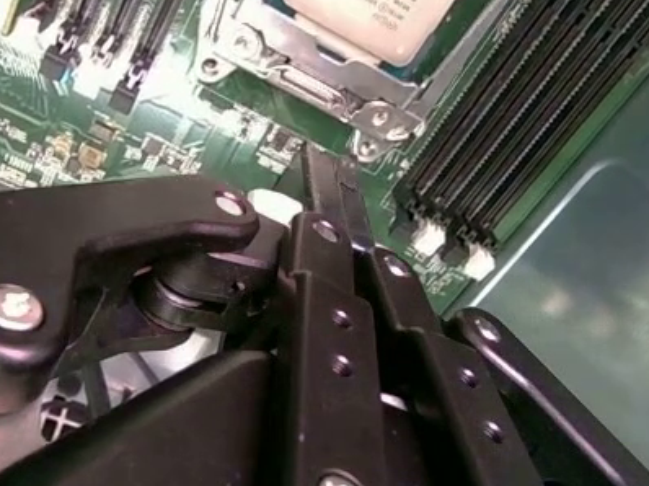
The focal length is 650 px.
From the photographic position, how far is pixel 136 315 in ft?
0.349

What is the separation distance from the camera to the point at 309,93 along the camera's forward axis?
193 millimetres

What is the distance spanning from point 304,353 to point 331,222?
0.160 ft

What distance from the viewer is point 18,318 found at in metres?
0.067

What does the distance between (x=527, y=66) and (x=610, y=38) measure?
0.024 meters

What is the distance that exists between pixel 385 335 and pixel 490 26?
120mm

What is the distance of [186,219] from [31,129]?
0.400 ft

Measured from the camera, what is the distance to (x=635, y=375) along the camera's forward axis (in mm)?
168

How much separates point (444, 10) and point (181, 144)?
0.289 feet

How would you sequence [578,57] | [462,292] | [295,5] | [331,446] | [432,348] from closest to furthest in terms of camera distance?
[331,446] < [432,348] < [295,5] < [578,57] < [462,292]

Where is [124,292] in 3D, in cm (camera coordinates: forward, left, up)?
(10.5, 3.3, -0.8)

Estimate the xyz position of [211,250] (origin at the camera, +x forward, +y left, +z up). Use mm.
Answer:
(107, 19, -1)

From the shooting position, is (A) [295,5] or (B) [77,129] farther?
(B) [77,129]

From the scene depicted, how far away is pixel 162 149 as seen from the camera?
203 mm

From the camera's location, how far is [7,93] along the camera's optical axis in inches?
7.43

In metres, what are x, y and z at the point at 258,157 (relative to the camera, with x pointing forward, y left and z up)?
(0.208, 0.022, 0.028)

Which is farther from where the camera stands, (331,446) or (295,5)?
(295,5)

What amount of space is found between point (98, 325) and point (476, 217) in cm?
15.2

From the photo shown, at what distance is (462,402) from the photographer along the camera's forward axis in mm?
90

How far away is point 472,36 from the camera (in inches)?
7.52

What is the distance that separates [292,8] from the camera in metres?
0.178

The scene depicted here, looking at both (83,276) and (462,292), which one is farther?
(462,292)

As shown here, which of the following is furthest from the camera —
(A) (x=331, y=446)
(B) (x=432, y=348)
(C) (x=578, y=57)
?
(C) (x=578, y=57)
